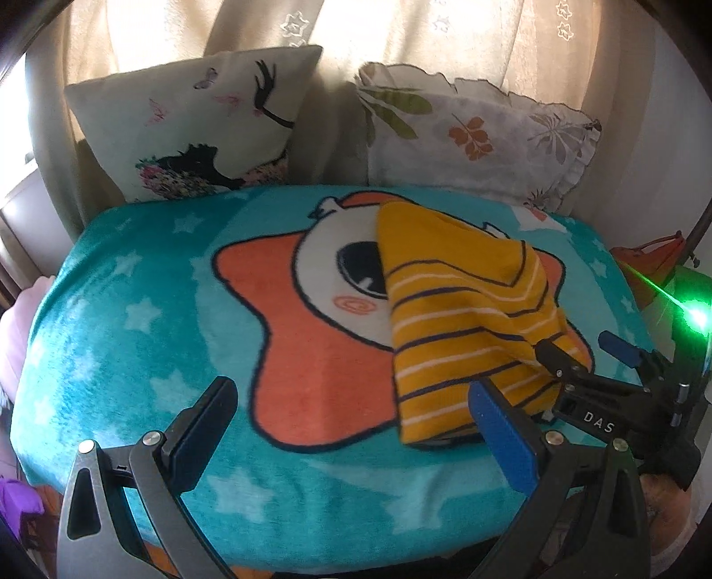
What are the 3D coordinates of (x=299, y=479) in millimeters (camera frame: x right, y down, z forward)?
(-46, 150, 190)

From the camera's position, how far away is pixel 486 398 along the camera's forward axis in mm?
96

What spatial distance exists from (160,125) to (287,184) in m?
0.274

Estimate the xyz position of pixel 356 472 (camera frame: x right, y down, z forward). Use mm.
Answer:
(1, 146, 200)

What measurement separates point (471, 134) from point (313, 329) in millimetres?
384

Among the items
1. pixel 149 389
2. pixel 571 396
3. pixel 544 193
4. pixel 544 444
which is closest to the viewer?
pixel 544 444

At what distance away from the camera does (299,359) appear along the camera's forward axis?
25.8 cm

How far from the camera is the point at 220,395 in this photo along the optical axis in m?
0.093

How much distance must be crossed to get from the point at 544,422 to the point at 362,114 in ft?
1.622

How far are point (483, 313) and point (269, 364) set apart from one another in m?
0.211

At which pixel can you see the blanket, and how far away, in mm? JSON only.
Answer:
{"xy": [134, 312], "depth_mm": 258}

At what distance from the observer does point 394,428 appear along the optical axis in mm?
227

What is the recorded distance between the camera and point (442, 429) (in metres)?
0.206

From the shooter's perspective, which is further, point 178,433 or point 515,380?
point 515,380

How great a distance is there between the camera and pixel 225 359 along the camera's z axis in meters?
0.247

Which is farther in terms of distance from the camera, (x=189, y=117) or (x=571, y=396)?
(x=189, y=117)

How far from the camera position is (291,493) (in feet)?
0.597

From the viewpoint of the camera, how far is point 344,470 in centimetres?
20.0
